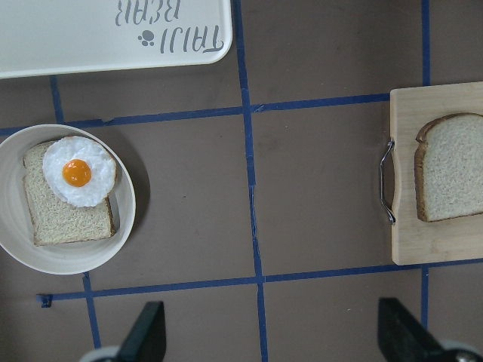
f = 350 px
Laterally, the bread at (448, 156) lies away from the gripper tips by 25.0 cm right.
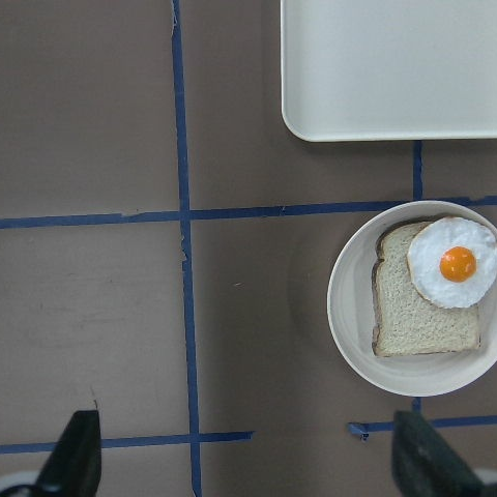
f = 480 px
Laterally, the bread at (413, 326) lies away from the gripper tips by 19.6 cm right.
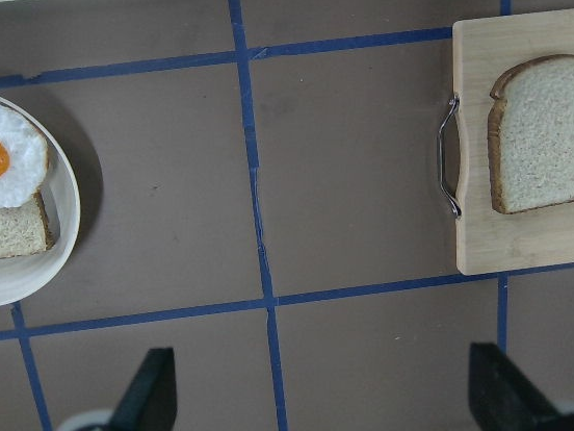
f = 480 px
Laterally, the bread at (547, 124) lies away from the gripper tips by 22.2 cm right.
